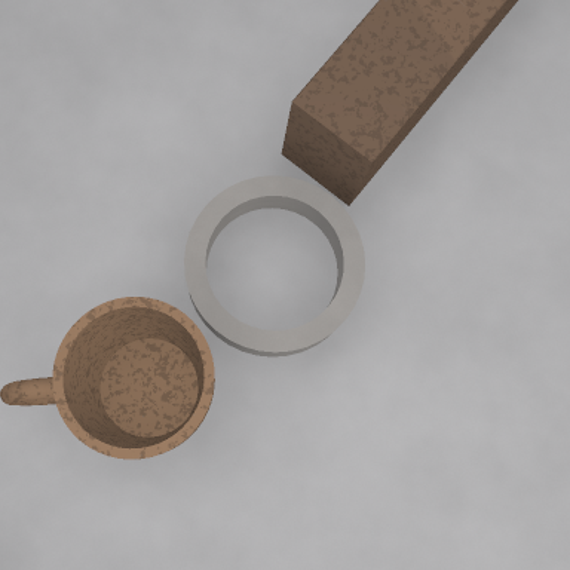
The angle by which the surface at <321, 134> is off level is 89 deg.
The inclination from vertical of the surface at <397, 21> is 90 deg.
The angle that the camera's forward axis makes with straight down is 12 deg.
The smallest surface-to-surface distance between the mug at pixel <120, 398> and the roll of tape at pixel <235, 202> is 1.2cm.
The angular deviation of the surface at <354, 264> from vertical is 90 deg.
